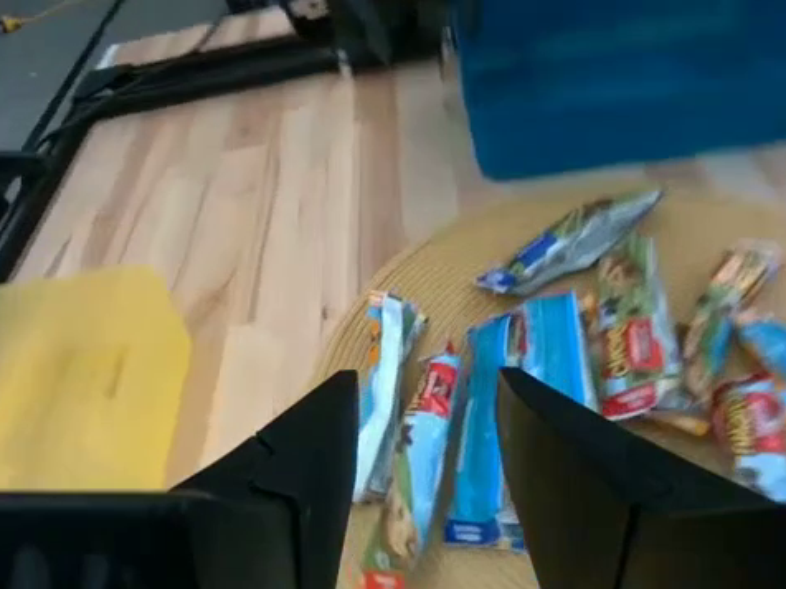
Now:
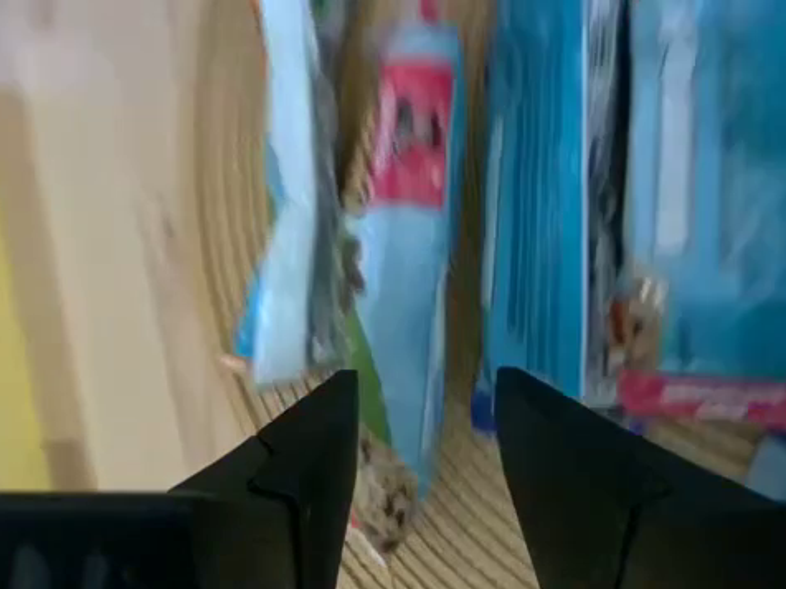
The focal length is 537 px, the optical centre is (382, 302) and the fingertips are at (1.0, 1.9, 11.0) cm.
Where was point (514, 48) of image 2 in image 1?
[480, 368]
